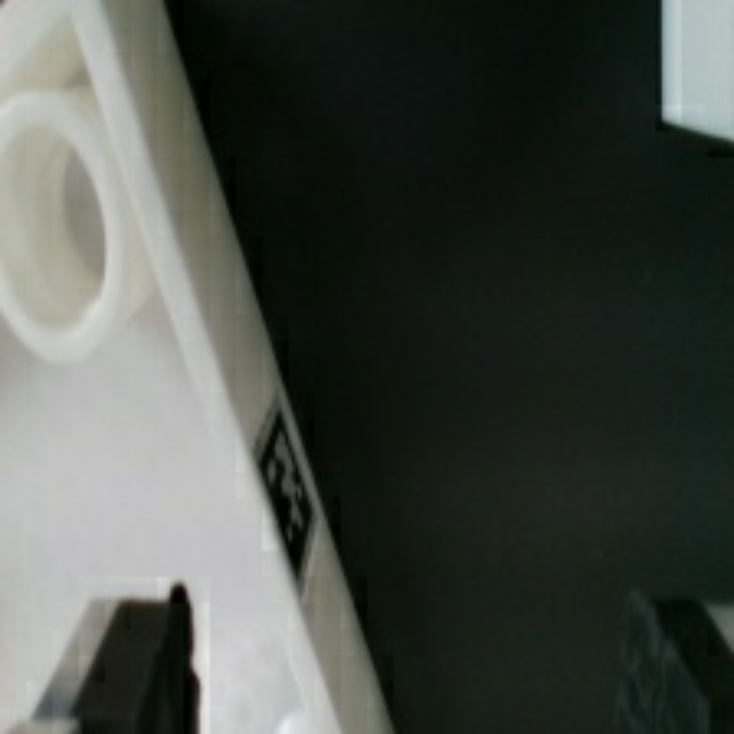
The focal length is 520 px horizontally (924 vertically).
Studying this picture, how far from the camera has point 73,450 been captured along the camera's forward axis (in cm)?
15.3

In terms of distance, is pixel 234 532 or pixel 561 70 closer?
pixel 561 70

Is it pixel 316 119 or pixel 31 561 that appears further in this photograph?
pixel 31 561

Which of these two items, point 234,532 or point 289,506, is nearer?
point 289,506

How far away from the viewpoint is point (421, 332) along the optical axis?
0.465ft

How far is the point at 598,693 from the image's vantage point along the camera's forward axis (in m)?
0.160

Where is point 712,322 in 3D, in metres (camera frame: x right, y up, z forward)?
(0.090, 0.006, 0.137)

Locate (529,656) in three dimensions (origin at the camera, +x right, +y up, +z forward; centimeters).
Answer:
(4.8, -5.1, 15.9)

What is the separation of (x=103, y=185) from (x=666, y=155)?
0.132m

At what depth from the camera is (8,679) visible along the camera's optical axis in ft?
0.557

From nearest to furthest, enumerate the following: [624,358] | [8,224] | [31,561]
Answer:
[8,224]
[624,358]
[31,561]

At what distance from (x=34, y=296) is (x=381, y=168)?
0.084 meters

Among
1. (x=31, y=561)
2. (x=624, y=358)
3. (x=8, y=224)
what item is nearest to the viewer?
(x=8, y=224)

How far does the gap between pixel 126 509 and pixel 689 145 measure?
0.541 ft

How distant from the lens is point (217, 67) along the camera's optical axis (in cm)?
13.2

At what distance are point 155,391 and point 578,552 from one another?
0.125 meters

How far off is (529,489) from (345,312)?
60 mm

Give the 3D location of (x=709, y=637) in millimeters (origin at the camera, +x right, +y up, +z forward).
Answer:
(48, -22, 74)

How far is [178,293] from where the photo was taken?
0.111 meters

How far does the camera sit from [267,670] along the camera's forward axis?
0.539ft

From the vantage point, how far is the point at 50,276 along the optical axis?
12.5 centimetres

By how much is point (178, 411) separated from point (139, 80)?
0.057 metres

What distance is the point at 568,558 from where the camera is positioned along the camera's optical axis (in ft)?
0.499
